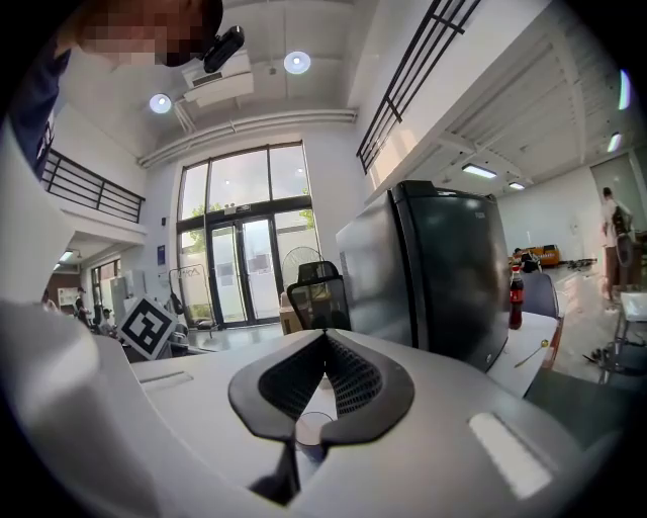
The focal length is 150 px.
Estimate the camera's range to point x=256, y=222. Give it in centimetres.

~319 cm.

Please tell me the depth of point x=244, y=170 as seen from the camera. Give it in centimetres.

~324 cm.

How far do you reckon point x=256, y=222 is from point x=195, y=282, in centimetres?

~207 cm.

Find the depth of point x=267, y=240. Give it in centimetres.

~319 cm.

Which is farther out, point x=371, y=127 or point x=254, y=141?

Point x=254, y=141.

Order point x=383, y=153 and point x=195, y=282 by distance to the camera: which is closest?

Point x=383, y=153.

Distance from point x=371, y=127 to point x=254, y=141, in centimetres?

~282 cm.

